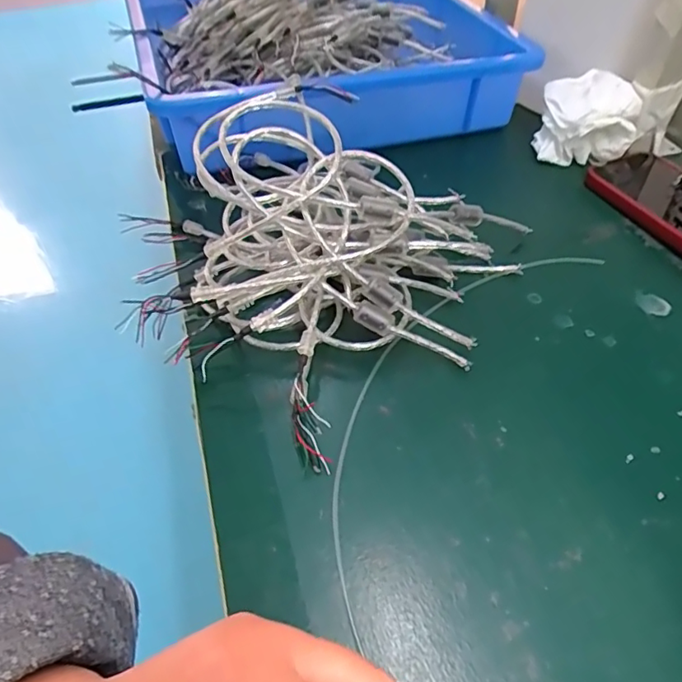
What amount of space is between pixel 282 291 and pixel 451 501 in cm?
16.9

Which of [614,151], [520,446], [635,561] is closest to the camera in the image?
[635,561]

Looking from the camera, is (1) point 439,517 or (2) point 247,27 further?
(2) point 247,27

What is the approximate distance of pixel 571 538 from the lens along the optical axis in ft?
0.965

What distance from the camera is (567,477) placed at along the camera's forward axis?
0.318 m

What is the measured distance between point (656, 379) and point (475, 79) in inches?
12.76

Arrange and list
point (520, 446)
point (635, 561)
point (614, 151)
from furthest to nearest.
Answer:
1. point (614, 151)
2. point (520, 446)
3. point (635, 561)

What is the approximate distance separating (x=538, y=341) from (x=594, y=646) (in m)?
0.193

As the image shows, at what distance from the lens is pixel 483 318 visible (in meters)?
0.395

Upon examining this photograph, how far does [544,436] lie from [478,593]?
0.107 metres

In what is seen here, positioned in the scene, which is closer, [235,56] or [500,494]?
[500,494]

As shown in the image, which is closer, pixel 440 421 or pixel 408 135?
pixel 440 421

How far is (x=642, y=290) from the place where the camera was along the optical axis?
0.418m

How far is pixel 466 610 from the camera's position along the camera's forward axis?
0.895ft

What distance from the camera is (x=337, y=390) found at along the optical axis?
1.192 ft

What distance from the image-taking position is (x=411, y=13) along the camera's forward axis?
1.938 ft

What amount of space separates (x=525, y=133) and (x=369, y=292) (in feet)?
1.046

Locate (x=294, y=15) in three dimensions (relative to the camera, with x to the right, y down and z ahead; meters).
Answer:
(-0.048, -0.338, 0.559)

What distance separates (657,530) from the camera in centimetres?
29.9

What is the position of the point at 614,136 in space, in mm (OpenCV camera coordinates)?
(259, -194, 511)

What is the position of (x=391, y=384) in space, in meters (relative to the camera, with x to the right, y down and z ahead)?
(0.034, 0.029, 0.362)

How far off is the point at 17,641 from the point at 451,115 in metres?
0.527

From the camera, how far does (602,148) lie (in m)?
0.518
